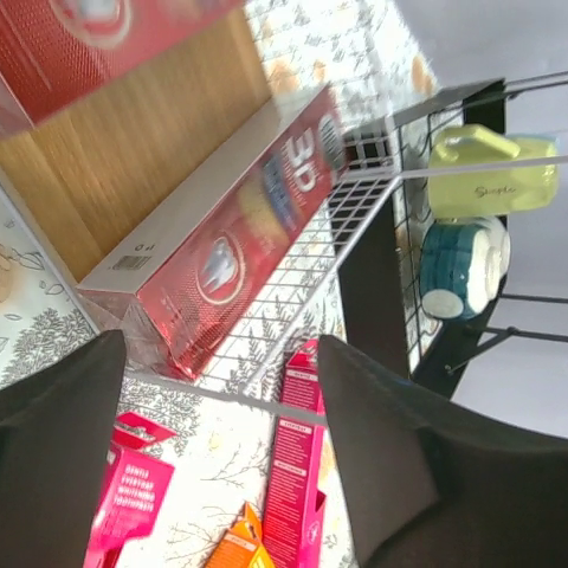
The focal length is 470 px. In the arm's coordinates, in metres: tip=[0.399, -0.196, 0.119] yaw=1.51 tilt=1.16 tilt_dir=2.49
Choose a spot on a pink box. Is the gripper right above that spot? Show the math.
Pink box: pixel (295, 502)
Where the gripper would land: (52, 325)
Gap right in the picture: about 0.174 m
Gap up in the picture: about -0.137 m
Picture right, in the arm's axes = (cos(yaw), sin(yaw)) = (cos(1.51), sin(1.51)) = (0.061, 0.998)
Picture up, in the arm's axes = (-sin(yaw), cos(yaw)) = (-0.998, 0.061)
Move = gap right * picture right + gap up * picture up = 0.174 * (0.061, 0.998) + (-0.137) * (-0.998, 0.061) = (0.147, 0.165) m
Goal = tip + move = (0.399, -0.196) + (0.147, 0.165) = (0.546, -0.031) m
Length of the move = sqrt(0.147^2 + 0.165^2) = 0.221 m
Lined up (within 0.02 m)? 0.221 >= 0.02, so no
